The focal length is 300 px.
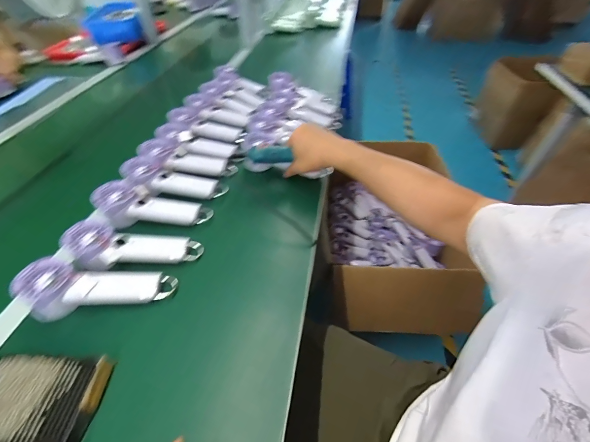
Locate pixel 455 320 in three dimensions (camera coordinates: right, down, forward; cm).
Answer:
(46.7, 29.1, 86.3)

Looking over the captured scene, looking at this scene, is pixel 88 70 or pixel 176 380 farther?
pixel 88 70

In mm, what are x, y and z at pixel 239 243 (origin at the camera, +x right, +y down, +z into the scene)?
(-116, 48, 618)

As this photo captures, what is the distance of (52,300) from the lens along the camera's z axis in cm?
40.6

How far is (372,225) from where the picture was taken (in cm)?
139.0

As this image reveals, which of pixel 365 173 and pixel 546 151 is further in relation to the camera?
pixel 546 151

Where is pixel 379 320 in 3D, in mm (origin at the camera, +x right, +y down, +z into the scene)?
(255, 299, 889)

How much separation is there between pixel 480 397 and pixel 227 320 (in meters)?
0.420

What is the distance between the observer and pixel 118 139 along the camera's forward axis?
131.7cm

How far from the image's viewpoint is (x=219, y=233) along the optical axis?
60.5cm

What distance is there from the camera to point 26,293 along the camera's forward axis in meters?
0.401

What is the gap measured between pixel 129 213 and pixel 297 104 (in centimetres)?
55.8

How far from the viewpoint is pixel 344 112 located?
8.425 feet

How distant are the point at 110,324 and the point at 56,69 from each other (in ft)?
3.951

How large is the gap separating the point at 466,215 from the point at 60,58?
1554mm

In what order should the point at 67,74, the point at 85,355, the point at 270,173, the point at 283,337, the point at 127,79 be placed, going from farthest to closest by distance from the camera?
the point at 127,79 > the point at 67,74 > the point at 270,173 > the point at 283,337 > the point at 85,355

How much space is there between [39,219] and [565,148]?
1.972 metres

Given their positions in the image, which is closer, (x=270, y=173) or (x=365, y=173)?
(x=365, y=173)

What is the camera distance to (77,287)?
416 millimetres

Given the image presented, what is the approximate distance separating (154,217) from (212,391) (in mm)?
320

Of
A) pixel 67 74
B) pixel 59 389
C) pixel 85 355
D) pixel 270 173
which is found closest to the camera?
pixel 59 389

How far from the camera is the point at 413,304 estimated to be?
86.6 centimetres

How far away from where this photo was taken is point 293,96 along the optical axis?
0.859 m
